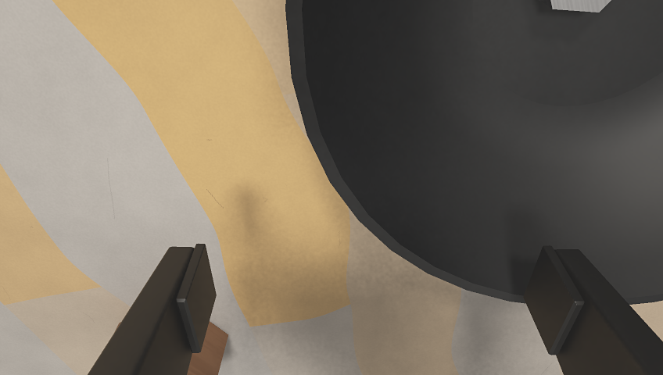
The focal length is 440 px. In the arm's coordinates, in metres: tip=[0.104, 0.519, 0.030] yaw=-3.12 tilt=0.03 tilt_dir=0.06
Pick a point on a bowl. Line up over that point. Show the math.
Bowl: pixel (491, 132)
Going straight down, the gripper lands at: (365, 161)
Offset right in the image ≈ 0.036 m
Offset up in the image ≈ 0.015 m
Image right, in the arm's axes = (cos(yaw), sin(yaw)) = (cos(-3.12), sin(-3.12)) = (-1.000, -0.022)
Image up, in the arm's axes = (-sin(yaw), cos(yaw)) = (0.022, -1.000)
Move = offset right × image right + offset up × image up = 0.036 × (-1.000, -0.022) + 0.015 × (0.022, -1.000) = (-0.036, -0.016) m
New position = tip + move = (0.104, 0.519) + (-0.036, -0.016) = (0.068, 0.503) m
Distance to move = √((-0.036)² + (-0.016)²) = 0.039 m
Lined up before moving (within 0.02 m)? 0.039 ≥ 0.02, so no
